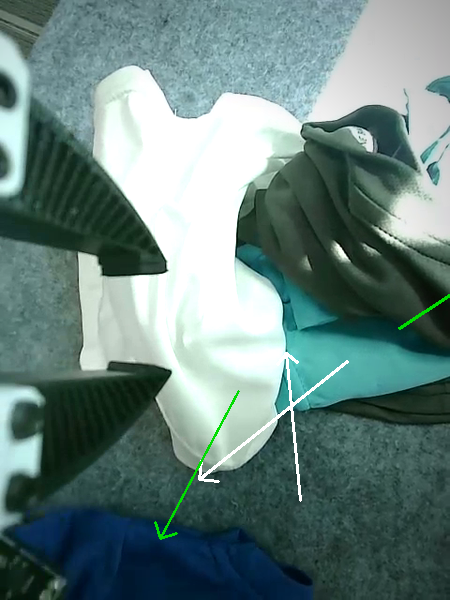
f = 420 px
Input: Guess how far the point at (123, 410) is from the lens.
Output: 4.4 inches.
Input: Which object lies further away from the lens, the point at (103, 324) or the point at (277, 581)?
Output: The point at (103, 324).
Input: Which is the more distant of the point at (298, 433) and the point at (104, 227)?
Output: The point at (298, 433).
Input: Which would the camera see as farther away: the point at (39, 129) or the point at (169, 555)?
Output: The point at (169, 555).
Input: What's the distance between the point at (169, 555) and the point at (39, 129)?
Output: 9.1 inches.
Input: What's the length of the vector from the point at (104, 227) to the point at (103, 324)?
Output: 6.6 inches.
